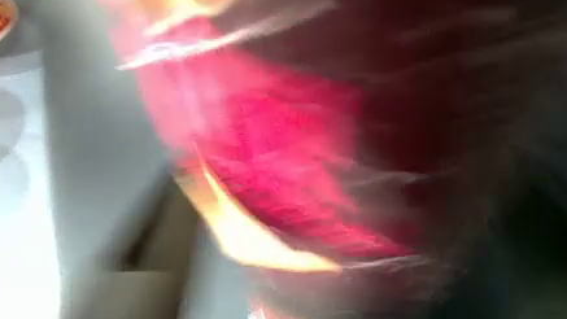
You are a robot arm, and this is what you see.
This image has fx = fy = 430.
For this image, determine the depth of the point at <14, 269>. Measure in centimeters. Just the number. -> 19.0
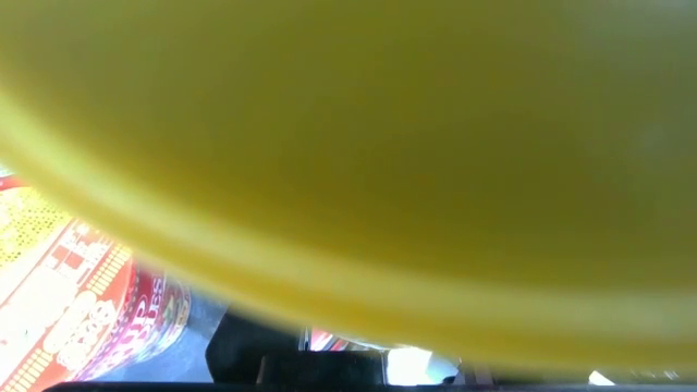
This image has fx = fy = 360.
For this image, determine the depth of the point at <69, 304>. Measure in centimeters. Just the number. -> 13.2
